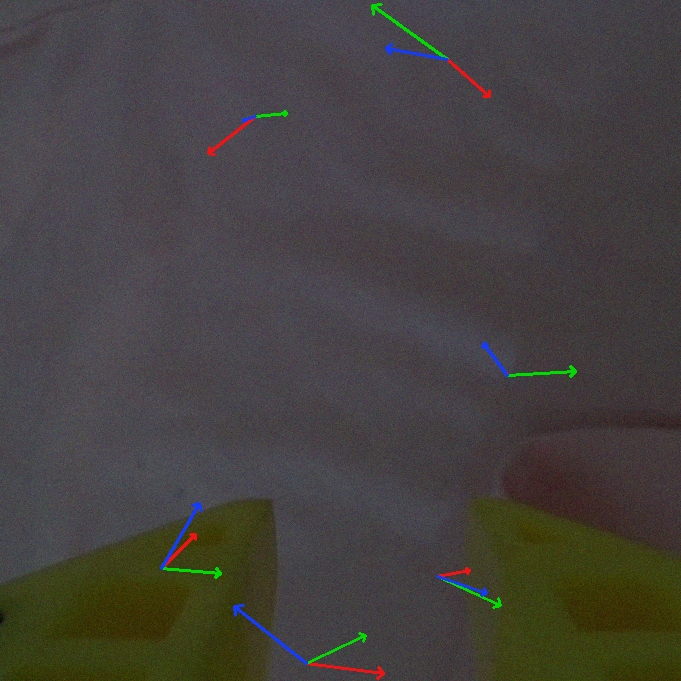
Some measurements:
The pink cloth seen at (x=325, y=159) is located 8.6 cm from the end effector's fingertips.
